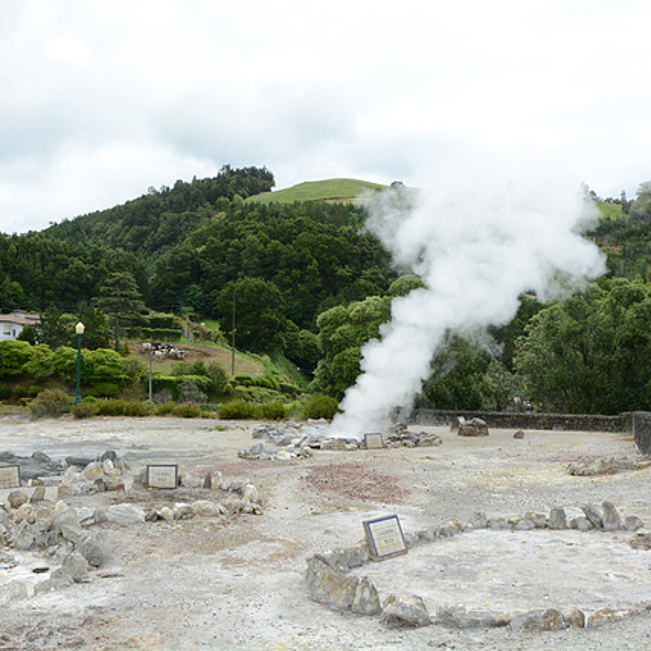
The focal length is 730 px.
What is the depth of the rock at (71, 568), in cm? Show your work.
Edge pixels: (78, 551), (60, 578)
Physical size: about 30.7 cm
Apparent size = sqrt((78 - 60)^2 + (578 - 551)^2) = 32 px
Depth = focal length * physical size / apparent size = 730 * 30.7 / 32 = 700.3 cm
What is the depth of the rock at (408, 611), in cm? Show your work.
Edge pixels: (380, 615), (429, 615)
Physical size: about 37.9 cm
Apparent size = 429 - 380 = 49 px
Depth = focal length * physical size / apparent size = 730 * 37.9 / 49 = 564.6 cm
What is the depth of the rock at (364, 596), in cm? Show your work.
Edge pixels: (365, 576), (365, 615)
Physical size: about 31.6 cm
Apparent size = 615 - 576 = 39 px
Depth = focal length * physical size / apparent size = 730 * 31.6 / 39 = 591.5 cm
